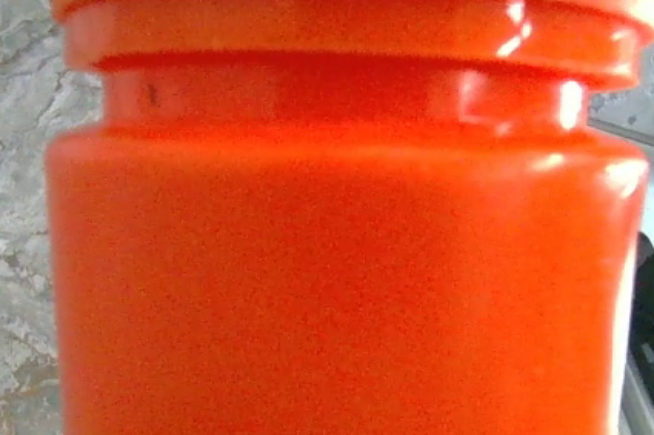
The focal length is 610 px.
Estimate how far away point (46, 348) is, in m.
0.314
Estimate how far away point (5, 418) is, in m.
0.284
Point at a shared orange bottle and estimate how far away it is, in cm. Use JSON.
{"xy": [345, 217], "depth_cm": 4.6}
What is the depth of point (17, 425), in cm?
28.3
